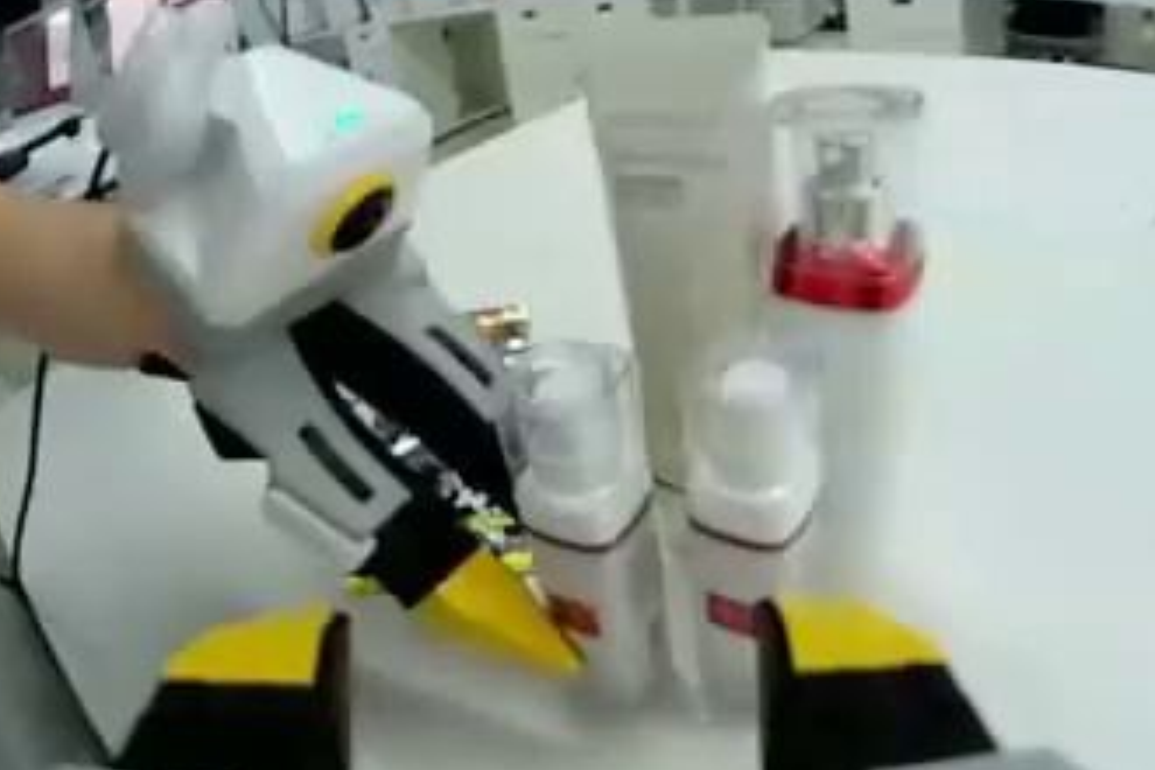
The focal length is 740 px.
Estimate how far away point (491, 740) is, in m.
0.20
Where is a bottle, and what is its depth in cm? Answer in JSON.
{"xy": [586, 481], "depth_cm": 15.6}
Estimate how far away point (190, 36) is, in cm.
14.7
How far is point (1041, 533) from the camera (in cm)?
21.8
